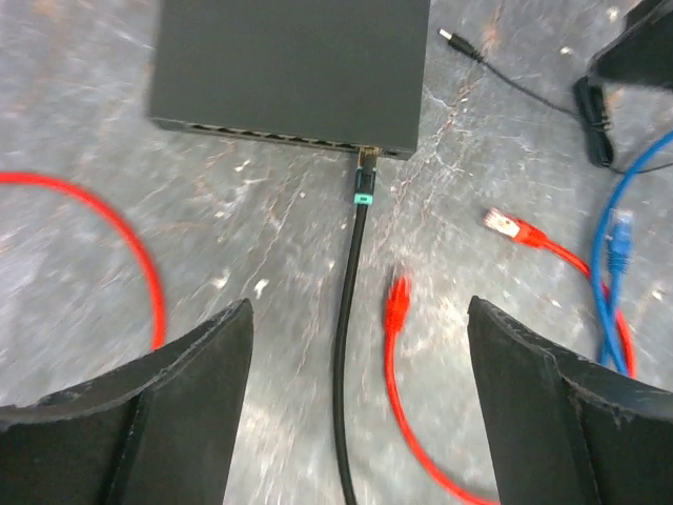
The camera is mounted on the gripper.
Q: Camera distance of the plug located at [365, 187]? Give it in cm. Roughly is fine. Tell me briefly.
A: Estimated at 28 centimeters.
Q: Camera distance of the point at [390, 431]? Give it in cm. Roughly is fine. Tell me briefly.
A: The depth is 29 centimeters.
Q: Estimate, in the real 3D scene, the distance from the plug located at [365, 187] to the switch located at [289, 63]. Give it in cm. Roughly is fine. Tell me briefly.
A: Just about 9 centimeters.
